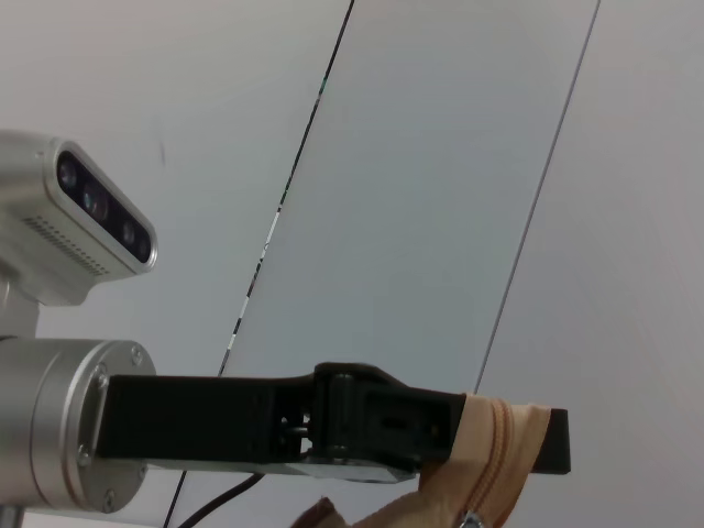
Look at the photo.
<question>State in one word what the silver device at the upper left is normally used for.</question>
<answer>Imaging</answer>
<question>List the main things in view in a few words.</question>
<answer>Robot arm, camera, black gripper, tan fabric, cable, pale panels</answer>
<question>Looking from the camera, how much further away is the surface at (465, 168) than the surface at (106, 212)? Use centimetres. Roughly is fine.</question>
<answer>37 centimeters</answer>
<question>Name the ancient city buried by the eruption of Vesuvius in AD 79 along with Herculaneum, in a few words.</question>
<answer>Pompeii</answer>
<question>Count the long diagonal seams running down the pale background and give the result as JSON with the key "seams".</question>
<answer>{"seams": 2}</answer>
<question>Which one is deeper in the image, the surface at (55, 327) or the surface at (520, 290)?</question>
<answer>The surface at (55, 327)</answer>
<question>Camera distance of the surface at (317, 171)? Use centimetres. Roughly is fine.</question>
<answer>83 centimeters</answer>
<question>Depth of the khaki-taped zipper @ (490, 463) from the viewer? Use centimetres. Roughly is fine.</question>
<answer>23 centimeters</answer>
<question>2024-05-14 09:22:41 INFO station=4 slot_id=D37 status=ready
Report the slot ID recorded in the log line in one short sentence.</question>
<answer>The slot ID is D37.</answer>
